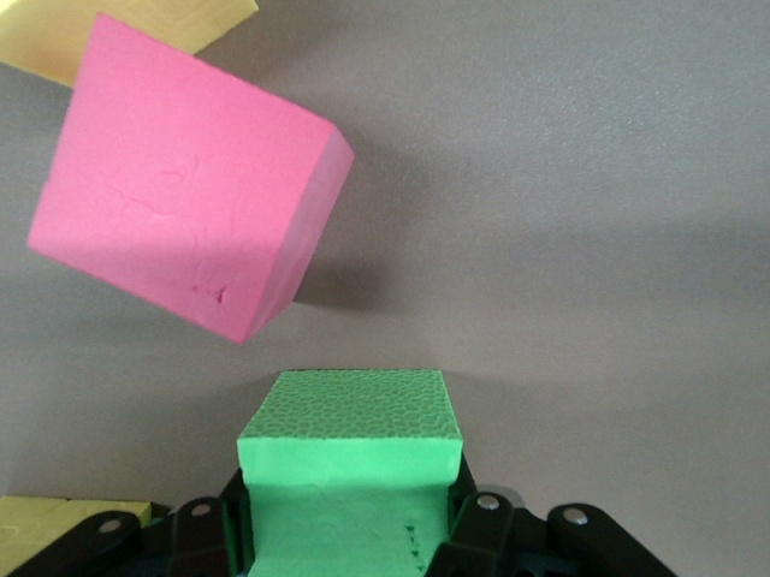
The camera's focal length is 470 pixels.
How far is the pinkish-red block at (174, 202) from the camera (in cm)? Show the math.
True size ~ 5.7 cm
Endpoints: (133, 294), (232, 77)
Apparent size = sqrt((232 - 133)**2 + (294 - 77)**2) = 239 px
Distance = focal length * true size / apparent size = 470 * 5.7 / 239 = 11.2 cm
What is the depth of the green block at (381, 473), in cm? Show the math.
True size ~ 5.5 cm
Endpoints: (243, 473), (456, 473)
Apparent size = 456 - 243 = 213 px
Distance = focal length * true size / apparent size = 470 * 5.5 / 213 = 12.1 cm
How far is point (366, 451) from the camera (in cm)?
11.7
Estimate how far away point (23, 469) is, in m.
0.191
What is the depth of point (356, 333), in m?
0.176
